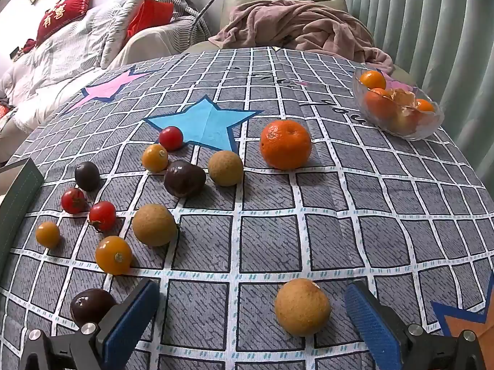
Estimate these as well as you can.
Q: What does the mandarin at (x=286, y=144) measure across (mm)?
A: approximately 38 millimeters
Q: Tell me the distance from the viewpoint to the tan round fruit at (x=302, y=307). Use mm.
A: approximately 87 millimeters
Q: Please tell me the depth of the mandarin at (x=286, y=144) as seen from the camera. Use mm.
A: approximately 147 millimeters
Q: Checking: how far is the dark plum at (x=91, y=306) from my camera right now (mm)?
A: approximately 85 millimeters
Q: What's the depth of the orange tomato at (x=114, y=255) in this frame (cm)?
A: approximately 10.6 centimeters
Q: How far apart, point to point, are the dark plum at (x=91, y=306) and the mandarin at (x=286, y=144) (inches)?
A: approximately 6.1 inches
